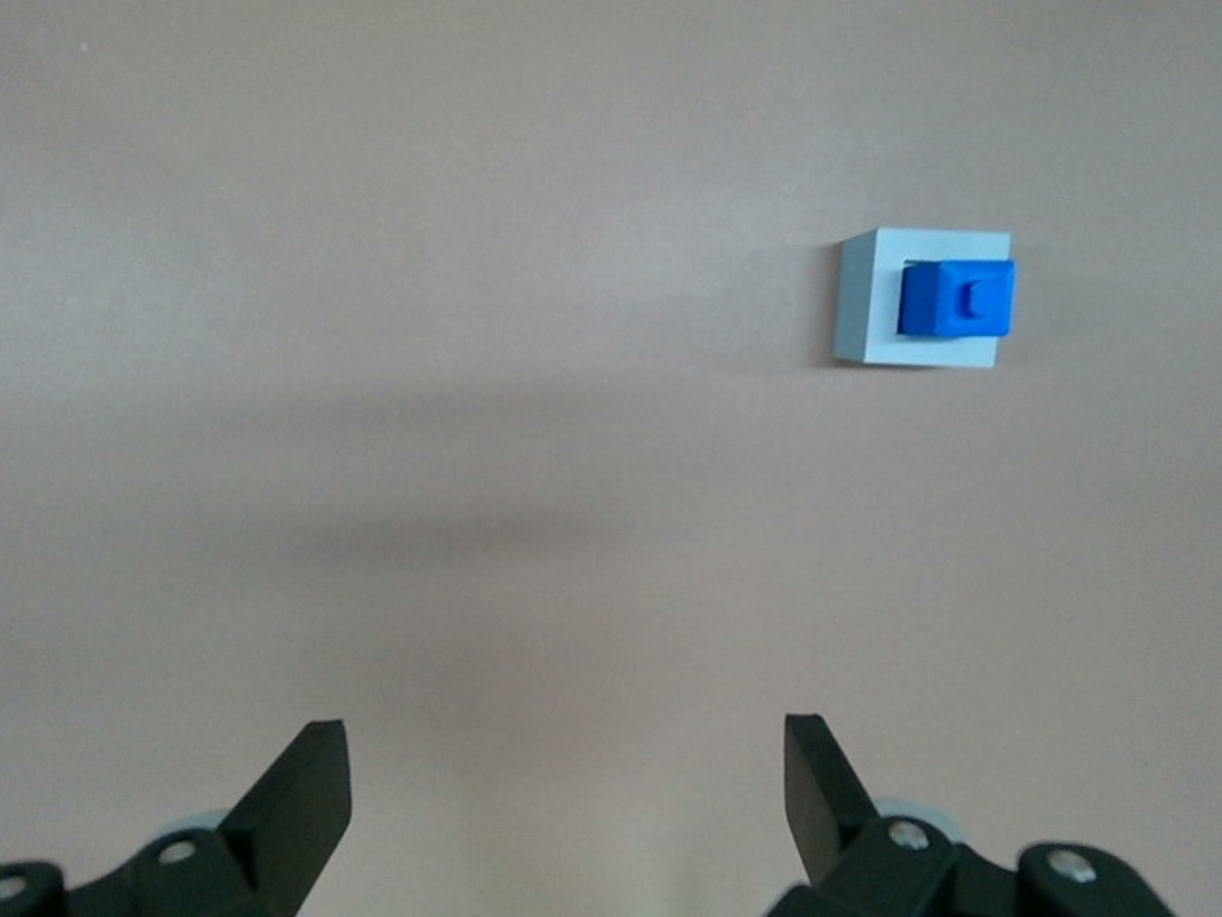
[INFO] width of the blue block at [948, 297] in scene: 4.6 cm
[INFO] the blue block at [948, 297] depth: 45.0 cm
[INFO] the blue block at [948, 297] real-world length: 6.8 cm
